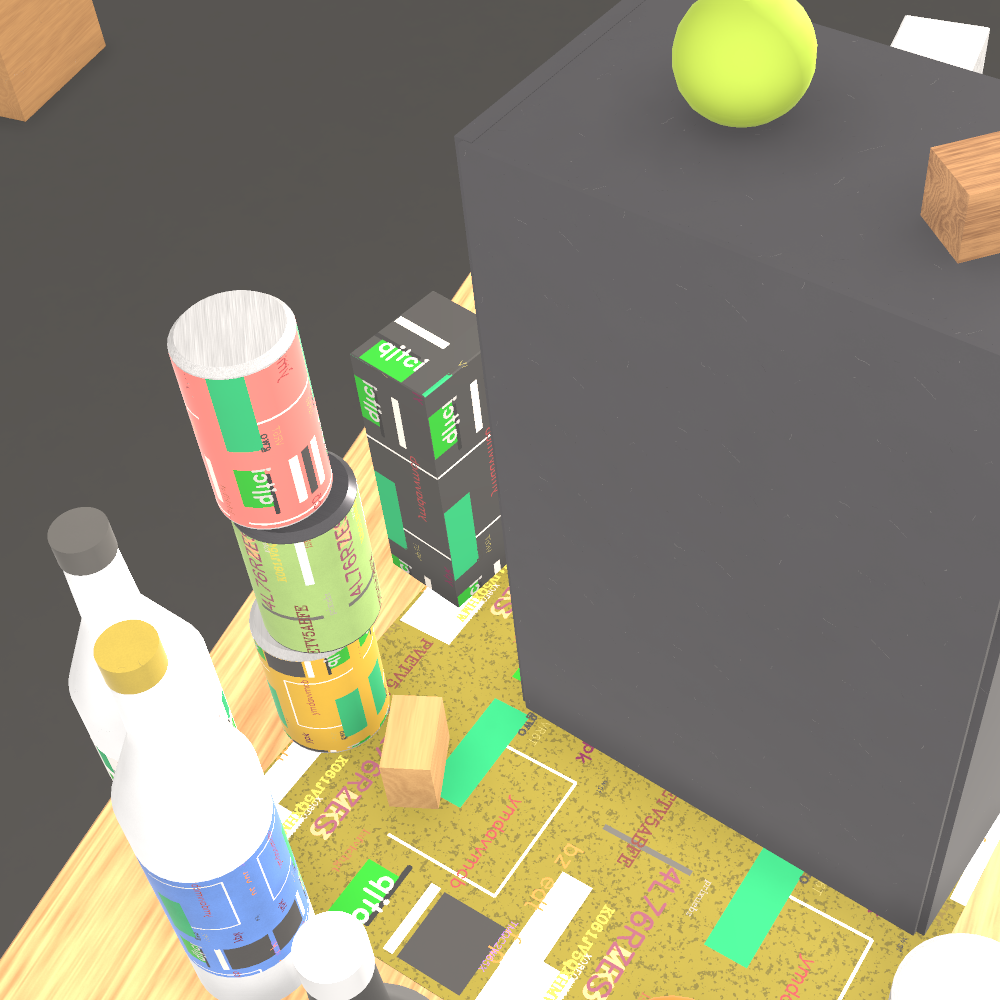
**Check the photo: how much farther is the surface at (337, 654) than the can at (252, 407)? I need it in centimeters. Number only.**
15.8

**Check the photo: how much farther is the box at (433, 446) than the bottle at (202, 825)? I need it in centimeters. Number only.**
20.5

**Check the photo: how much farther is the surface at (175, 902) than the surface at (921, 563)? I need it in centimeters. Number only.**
13.0

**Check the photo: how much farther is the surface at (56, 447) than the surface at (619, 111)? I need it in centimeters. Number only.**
181.3

